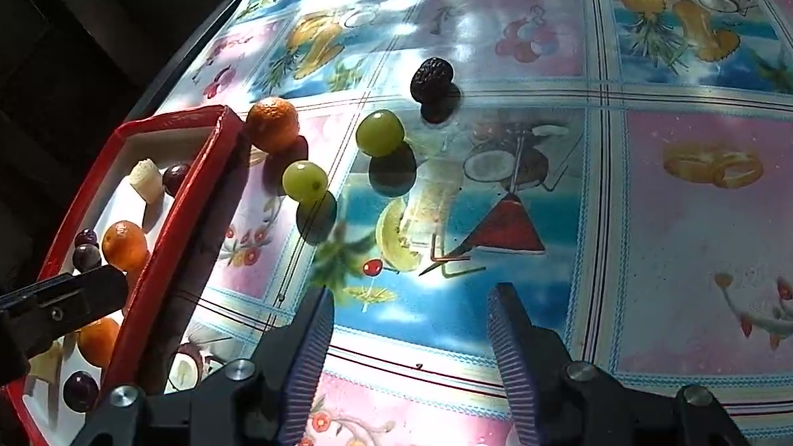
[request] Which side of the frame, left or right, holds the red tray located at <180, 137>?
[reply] left
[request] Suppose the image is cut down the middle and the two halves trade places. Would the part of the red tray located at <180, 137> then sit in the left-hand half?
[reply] no
